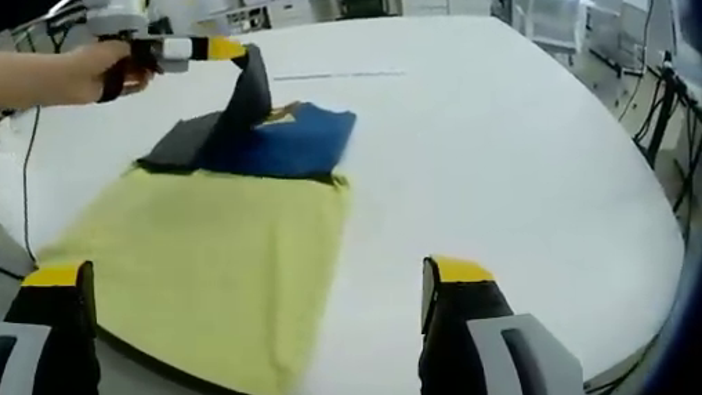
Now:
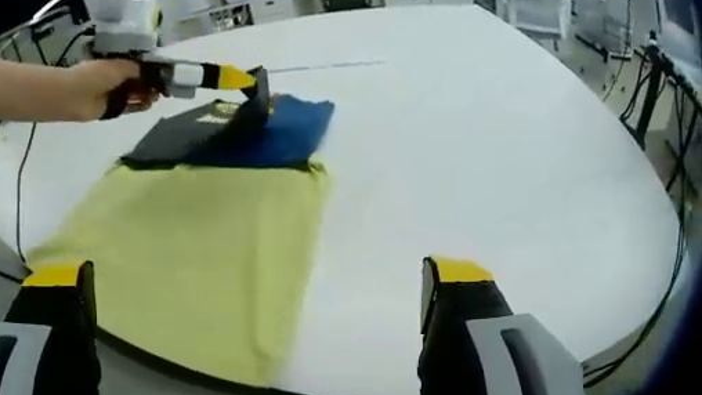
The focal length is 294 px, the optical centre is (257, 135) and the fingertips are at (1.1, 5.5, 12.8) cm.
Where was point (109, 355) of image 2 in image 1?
[124, 364]
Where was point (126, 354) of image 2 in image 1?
[142, 364]
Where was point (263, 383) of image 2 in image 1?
out of view
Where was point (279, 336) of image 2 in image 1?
[300, 349]
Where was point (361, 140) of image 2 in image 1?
[382, 152]
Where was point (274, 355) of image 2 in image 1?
[294, 369]
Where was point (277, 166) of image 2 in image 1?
[298, 177]
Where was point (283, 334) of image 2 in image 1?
[304, 347]
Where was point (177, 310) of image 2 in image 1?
[194, 319]
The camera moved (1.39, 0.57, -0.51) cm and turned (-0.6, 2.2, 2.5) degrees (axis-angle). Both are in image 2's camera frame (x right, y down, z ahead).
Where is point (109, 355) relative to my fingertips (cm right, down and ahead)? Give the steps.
In image 1: (124, 364)
Lens distortion: too large to triangulate
Estimated depth ~ 18.3 cm
Right of the camera ~ -13.3 cm
Down from the camera ~ 19.8 cm
Offset = (right, down, depth) - fingertips = (-13.3, 19.8, 18.3) - (1.1, 5.5, 12.8) = (-14.4, 14.3, 5.5) cm
Would closing now pinch that exact spot? no
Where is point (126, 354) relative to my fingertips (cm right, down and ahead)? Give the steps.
In image 1: (142, 364)
Lens distortion: too large to triangulate
Estimated depth ~ 18.5 cm
Right of the camera ~ -11.5 cm
Down from the camera ~ 19.2 cm
Offset = (right, down, depth) - fingertips = (-11.5, 19.2, 18.5) - (1.1, 5.5, 12.8) = (-12.6, 13.7, 5.7) cm
Would closing now pinch that exact spot? no
